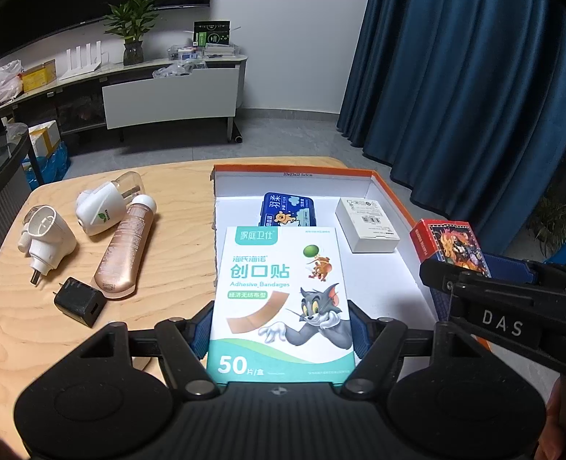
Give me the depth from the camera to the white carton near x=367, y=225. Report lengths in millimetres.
Its depth is about 306 mm.
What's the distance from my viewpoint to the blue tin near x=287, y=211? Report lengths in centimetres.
29.3 cm from the camera.
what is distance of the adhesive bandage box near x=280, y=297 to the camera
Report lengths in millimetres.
It's about 131 mm away.
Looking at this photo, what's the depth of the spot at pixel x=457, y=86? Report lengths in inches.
The depth is 32.1 in.
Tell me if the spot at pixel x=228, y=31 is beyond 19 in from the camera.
Yes.
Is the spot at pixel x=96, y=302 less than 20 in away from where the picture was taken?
Yes.
